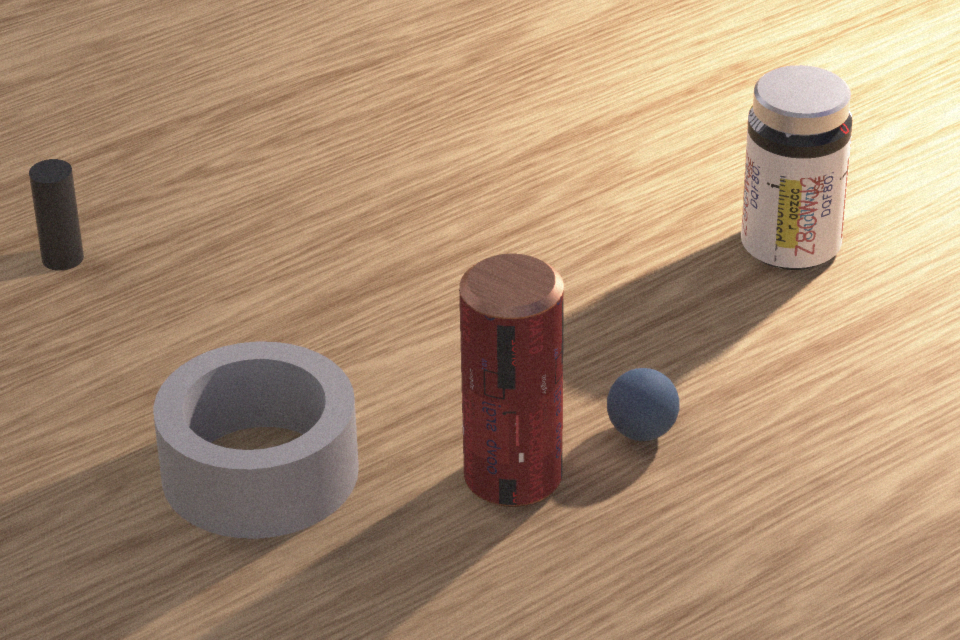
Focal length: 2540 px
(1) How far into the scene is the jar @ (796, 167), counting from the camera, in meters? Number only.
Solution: 1.47
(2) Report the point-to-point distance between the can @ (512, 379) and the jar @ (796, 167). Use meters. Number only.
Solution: 0.27
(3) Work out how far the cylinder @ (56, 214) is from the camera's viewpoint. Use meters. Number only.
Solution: 1.50
